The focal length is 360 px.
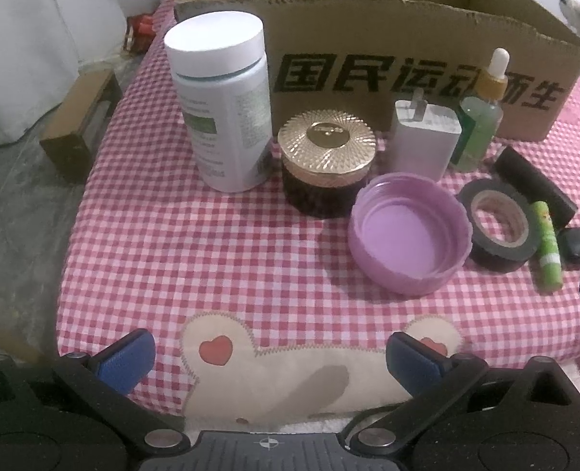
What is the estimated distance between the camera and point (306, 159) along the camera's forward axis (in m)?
0.211

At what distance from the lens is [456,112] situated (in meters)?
0.235

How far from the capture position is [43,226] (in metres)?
0.782

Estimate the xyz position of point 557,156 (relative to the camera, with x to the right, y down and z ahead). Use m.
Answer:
(0.256, -0.077, 0.267)

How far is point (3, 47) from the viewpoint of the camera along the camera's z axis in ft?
2.414

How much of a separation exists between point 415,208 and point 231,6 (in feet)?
0.571

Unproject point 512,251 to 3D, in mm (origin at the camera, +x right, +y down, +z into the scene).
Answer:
(149, 9, 208)

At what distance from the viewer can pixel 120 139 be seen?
29.0 centimetres

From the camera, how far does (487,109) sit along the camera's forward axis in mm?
211

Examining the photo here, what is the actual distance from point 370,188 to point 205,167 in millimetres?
111

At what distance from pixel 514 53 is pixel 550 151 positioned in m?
0.126

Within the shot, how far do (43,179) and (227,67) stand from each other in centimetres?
98.6

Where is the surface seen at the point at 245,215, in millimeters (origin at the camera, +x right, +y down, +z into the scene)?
(-31, -14, 245)

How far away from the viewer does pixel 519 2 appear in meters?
0.256

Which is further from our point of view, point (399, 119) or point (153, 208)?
point (153, 208)

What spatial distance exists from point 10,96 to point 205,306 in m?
1.190

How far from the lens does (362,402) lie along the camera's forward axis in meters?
0.185

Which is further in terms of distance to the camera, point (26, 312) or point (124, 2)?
point (124, 2)

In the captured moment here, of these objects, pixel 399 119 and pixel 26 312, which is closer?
pixel 399 119

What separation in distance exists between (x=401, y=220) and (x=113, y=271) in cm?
19.7

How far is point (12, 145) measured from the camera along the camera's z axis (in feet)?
3.164

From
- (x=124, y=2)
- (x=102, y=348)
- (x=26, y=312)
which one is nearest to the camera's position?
(x=102, y=348)

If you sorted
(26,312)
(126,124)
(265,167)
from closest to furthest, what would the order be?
1. (265,167)
2. (126,124)
3. (26,312)
